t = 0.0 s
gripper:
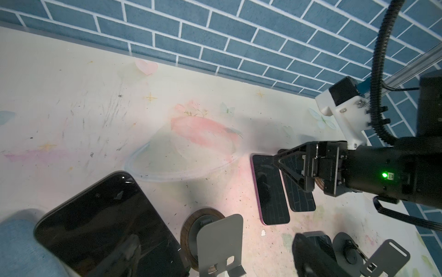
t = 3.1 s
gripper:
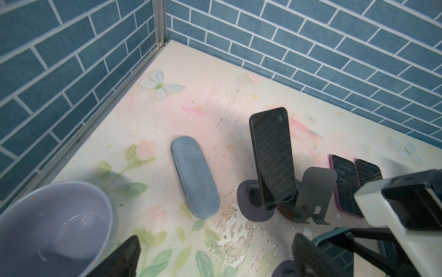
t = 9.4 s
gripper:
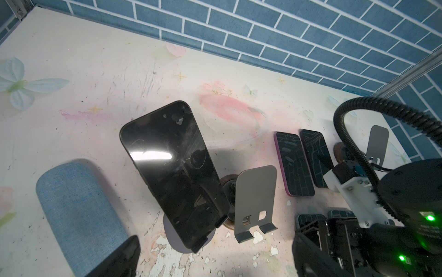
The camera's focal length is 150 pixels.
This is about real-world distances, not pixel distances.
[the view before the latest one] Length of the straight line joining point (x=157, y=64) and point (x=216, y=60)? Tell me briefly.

Estimated: 206 mm.

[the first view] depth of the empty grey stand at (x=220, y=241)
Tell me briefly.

It's about 209 mm away.

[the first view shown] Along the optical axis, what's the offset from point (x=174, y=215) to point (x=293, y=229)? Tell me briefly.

Roughly 62 mm farther from the camera.

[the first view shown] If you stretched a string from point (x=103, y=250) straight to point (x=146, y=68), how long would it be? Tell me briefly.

I get 389 mm.

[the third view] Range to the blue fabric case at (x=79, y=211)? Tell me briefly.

It's about 195 mm away.

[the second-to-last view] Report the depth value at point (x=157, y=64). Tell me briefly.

Close to 472 mm.

